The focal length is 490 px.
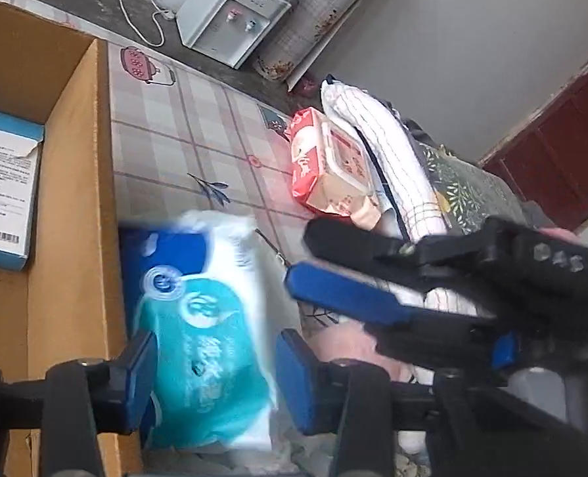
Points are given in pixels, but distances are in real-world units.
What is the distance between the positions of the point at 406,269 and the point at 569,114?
10.179 ft

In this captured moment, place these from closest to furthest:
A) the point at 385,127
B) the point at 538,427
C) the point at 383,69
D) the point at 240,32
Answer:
the point at 538,427 < the point at 385,127 < the point at 240,32 < the point at 383,69

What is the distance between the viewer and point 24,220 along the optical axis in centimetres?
29.2

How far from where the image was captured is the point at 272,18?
1.680m

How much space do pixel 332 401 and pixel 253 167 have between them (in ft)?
1.596

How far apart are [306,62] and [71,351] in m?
1.929

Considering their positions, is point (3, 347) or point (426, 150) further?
point (426, 150)

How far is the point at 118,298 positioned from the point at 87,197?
0.222ft

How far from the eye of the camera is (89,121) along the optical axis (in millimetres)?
267

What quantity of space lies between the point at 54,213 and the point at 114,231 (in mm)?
80

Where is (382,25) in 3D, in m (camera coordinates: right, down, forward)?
(0.423, -0.956, 2.061)

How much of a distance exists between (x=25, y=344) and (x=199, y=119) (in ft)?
1.166

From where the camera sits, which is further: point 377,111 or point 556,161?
point 556,161

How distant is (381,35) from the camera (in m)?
2.105

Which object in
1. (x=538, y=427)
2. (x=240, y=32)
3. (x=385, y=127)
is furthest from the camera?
(x=240, y=32)

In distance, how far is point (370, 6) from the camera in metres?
1.966

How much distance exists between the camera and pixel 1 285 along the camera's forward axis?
0.899ft

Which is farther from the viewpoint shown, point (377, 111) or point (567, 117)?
point (567, 117)

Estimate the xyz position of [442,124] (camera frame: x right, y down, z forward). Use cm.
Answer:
(87.1, -64.7, 270.1)

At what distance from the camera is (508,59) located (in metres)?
2.424

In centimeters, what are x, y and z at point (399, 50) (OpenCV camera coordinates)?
(52.4, -88.8, 220.2)

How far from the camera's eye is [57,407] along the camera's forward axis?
3.05 inches

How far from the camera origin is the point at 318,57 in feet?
6.990
